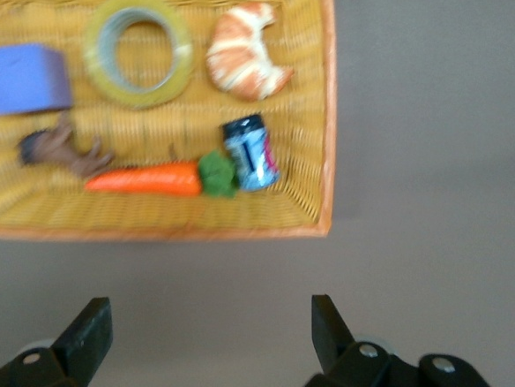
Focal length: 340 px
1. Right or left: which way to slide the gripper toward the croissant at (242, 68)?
right
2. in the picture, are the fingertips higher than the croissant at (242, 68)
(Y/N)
N
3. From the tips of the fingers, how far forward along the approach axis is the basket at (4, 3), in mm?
239 millimeters
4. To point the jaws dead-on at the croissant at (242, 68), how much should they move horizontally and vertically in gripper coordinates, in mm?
20 millimeters to the right, 148 millimeters up
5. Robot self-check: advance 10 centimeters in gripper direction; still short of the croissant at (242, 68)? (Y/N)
Y
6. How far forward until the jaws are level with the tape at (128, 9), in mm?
202 millimeters
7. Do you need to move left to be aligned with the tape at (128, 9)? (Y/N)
Y
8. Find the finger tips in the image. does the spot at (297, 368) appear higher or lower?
lower
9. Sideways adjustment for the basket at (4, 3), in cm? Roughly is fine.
24 centimeters to the left
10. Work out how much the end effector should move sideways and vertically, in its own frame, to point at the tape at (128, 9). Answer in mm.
94 millimeters to the left, 205 millimeters up
